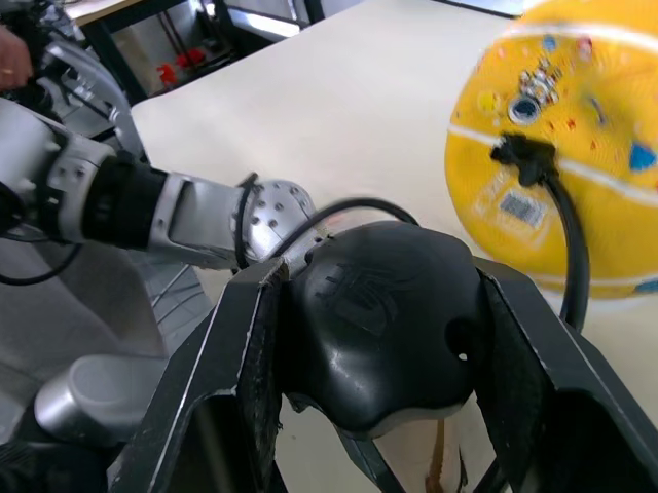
farther from camera: the ball at (576, 165) than the spot at (109, 244)?
=> no
what depth is the spot at (145, 209) at
No need to be exact.
=> approximately 253 millimetres
Can you tell how far the spot at (21, 455) is from the camera? No need to be exact.
=> approximately 306 millimetres
Along the camera's viewing axis, how much farther is the spot at (479, 136) than the spot at (534, 325)? No need to be exact.
=> approximately 163 millimetres
what is distance between the spot at (109, 244) and the ball at (576, 165)
No need to be exact.
=> approximately 273 millimetres
Which lies at the greater depth: the spot at (444, 277) or the spot at (17, 137)?
=> the spot at (17, 137)
